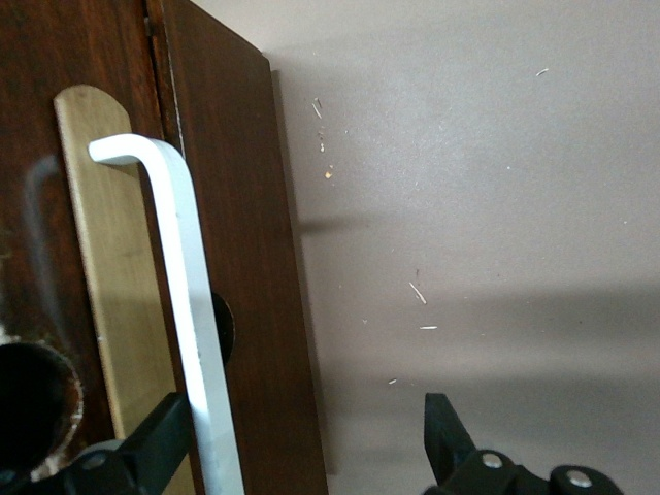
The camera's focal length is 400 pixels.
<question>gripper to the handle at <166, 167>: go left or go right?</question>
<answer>Left</answer>
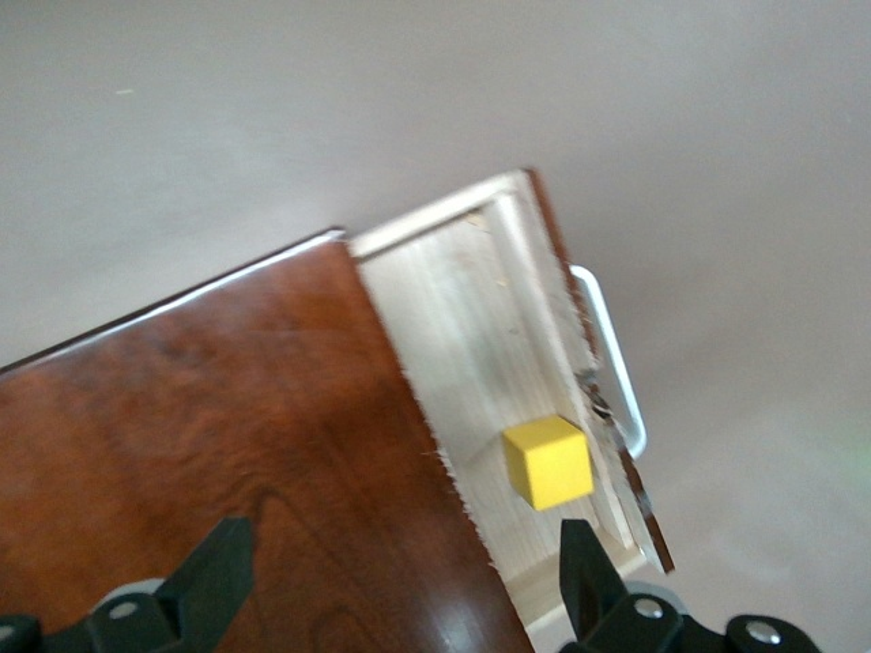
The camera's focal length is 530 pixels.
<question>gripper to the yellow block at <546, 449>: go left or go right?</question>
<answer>Right</answer>
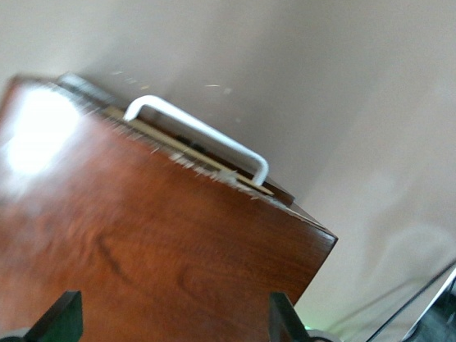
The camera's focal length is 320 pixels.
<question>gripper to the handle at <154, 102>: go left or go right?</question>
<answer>Left</answer>
